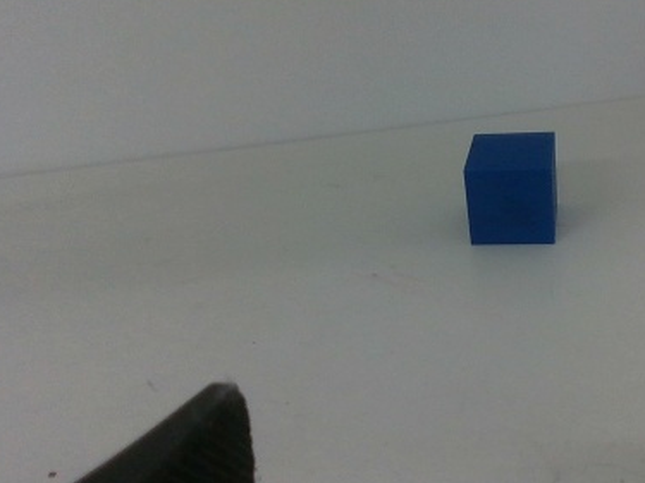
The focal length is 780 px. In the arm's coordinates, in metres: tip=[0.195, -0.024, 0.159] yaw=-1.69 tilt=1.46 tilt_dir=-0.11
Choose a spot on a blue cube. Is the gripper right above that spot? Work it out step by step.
Blue cube: pixel (509, 189)
Spot straight below the gripper: below the picture
Error right in the picture ~ 0.019 m
Error up in the picture ~ 0.306 m
Picture right, in the arm's axes = (cos(yaw), sin(yaw)) = (cos(-1.69), sin(-1.69)) = (-0.119, -0.993)
Picture up, in the arm's axes = (-sin(yaw), cos(yaw)) = (0.993, -0.119)
Move = error right * picture right + error up * picture up = 0.019 * (-0.119, -0.993) + 0.306 * (0.993, -0.119) = (0.302, -0.055) m
New position = tip + move = (0.195, -0.024) + (0.302, -0.055) = (0.497, -0.079) m
Length of the move = sqrt(0.302**2 + (-0.055)**2) = 0.307 m
Lined up (within 0.02 m)? 0.307 >= 0.02, so no
